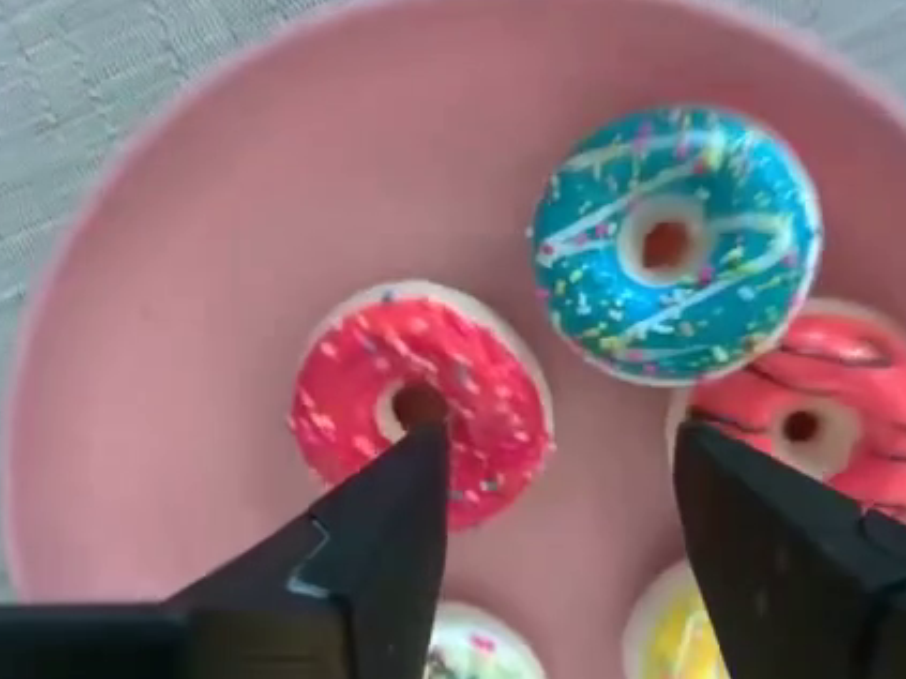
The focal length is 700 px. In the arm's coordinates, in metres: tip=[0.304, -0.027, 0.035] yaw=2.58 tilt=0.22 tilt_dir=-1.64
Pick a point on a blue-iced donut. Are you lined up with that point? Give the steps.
Blue-iced donut: at (677, 230)
Spot straight below the gripper: (580, 407)
Error right in the image: about 0.016 m
Error up in the image: about 0.036 m
Image right, in the arm's axes = (cos(yaw), sin(yaw)) = (cos(2.58), sin(2.58)) = (-0.846, 0.533)
Image up, in the arm's axes = (-sin(yaw), cos(yaw)) = (-0.533, -0.846)
Move = error right * image right + error up * image up = 0.016 * (-0.846, 0.533) + 0.036 * (-0.533, -0.846) = (-0.033, -0.022) m
Goal = tip + move = (0.304, -0.027) + (-0.033, -0.022) = (0.271, -0.049) m
Distance to move = sqrt((-0.033)^2 + (-0.022)^2) = 0.040 m
Lined up (within 0.02 m)? 0.040 >= 0.02, so no
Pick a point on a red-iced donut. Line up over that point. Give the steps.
Red-iced donut: at (416, 356)
Spot straight below the gripper: (580, 407)
Error right in the image: about -0.029 m
Error up in the image: about 0.014 m
Image right, in the arm's axes = (cos(yaw), sin(yaw)) = (cos(2.58), sin(2.58)) = (-0.846, 0.533)
Image up, in the arm's axes = (-sin(yaw), cos(yaw)) = (-0.533, -0.846)
Move = error right * image right + error up * image up = -0.029 * (-0.846, 0.533) + 0.014 * (-0.533, -0.846) = (0.017, -0.027) m
Goal = tip + move = (0.304, -0.027) + (0.017, -0.027) = (0.321, -0.054) m
Distance to move = sqrt(0.017^2 + (-0.027)^2) = 0.032 m
Lined up before moving (within 0.02 m)? 0.032 >= 0.02, so no
